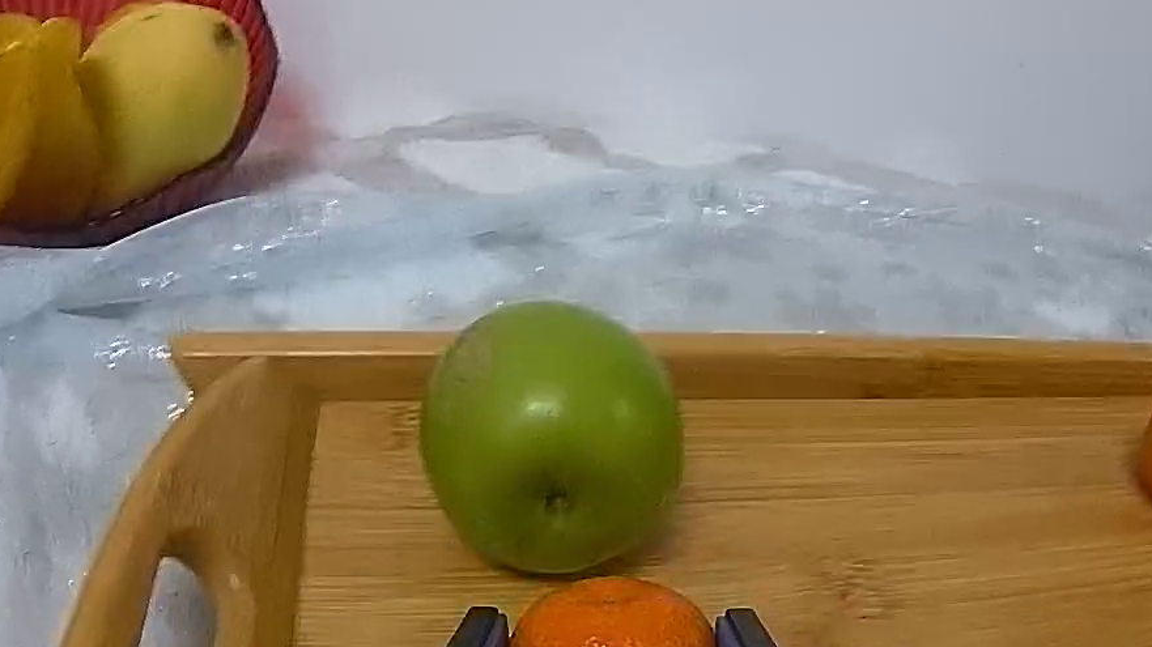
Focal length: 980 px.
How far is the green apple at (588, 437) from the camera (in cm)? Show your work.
Actual size ≈ 5.6 cm
Edge pixels: (420, 437), (680, 437)
Apparent size = 680 - 420 = 260 px
Depth = focal length · actual size / apparent size = 980 · 5.6 / 260 = 21.1 cm
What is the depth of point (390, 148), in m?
0.482
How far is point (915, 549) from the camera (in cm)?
24.3
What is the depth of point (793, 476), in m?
0.262
